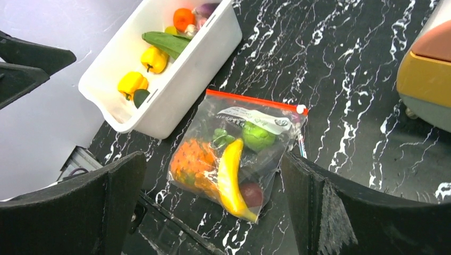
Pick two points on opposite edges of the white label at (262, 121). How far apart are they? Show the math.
Actual size ≈ 14.5 cm
Opposite edges: (220, 111), (289, 128)
Size in pixels = √((289 − 220)² + (128 − 111)²) = 71 px
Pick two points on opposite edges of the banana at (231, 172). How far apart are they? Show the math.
Actual size ≈ 12.7 cm
Opposite edges: (227, 146), (240, 217)
Size in pixels = √((240 − 227)² + (217 − 146)²) = 72 px
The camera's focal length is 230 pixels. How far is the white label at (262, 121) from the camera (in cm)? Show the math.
Distance = focal length × actual size / size in pixels = 230 × 14.5 / 71 = 47.0 cm
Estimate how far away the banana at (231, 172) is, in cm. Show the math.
Distance = focal length × actual size / size in pixels = 230 × 12.7 / 72 = 40.6 cm
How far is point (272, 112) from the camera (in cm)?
44.6
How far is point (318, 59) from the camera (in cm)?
51.8
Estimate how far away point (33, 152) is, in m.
0.682
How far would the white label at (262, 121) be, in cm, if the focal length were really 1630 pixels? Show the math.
Distance = focal length × actual size / size in pixels = 1630 × 14.5 / 71 = 332.9 cm
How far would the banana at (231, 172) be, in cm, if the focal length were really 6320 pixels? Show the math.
Distance = focal length × actual size / size in pixels = 6320 × 12.7 / 72 = 1114.8 cm
